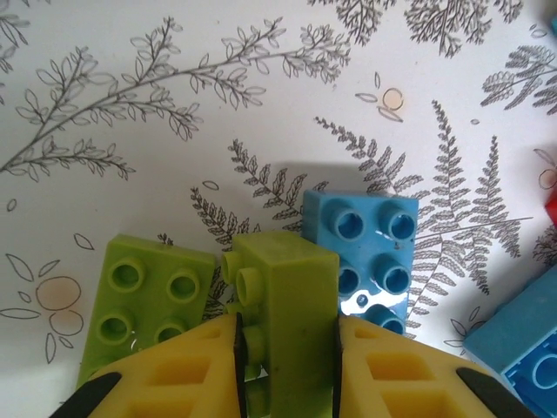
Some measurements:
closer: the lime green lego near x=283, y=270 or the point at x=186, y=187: The lime green lego near x=283, y=270.
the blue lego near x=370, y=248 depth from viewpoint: 0.11 m.
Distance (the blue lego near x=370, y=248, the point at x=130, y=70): 0.09 m.
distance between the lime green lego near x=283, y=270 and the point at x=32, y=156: 0.08 m.
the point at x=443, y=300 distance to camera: 0.13 m.
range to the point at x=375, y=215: 0.11 m.
